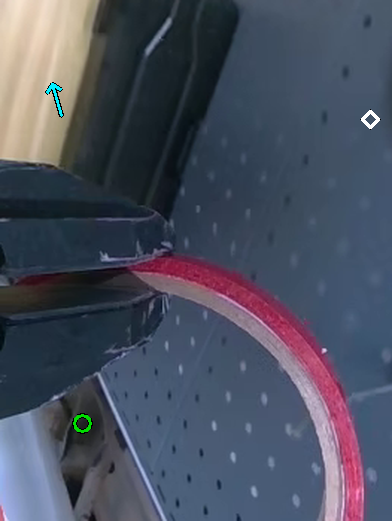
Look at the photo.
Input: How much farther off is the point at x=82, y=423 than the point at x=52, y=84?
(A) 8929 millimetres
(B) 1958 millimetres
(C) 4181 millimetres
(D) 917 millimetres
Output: D
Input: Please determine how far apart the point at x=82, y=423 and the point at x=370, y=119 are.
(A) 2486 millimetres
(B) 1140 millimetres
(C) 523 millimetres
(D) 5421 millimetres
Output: B
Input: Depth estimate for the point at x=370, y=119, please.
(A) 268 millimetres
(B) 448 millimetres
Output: A
